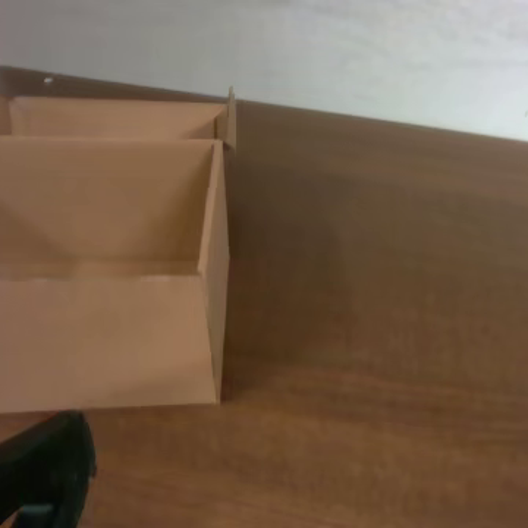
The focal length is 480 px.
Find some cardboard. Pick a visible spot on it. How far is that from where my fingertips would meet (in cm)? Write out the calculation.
Where the fingertips would meet: at (326, 433), depth: about 9.5 cm
Cardboard: at (43, 241), depth: about 34.3 cm
Ahead = object depth - fingertip depth = 34.3 - 9.5 = 24.8 cm
Right of the fingertips: about -20.8 cm
Down from the fingertips: about -5.1 cm
Straight-line distance = sqrt(ahead^2 + right^2 + down^2) = sqrt(24.8^2 + (-20.8)^2 + (-5.1)^2) = 32.8 cm
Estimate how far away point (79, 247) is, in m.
0.350
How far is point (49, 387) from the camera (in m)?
0.251
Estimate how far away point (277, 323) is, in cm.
32.8
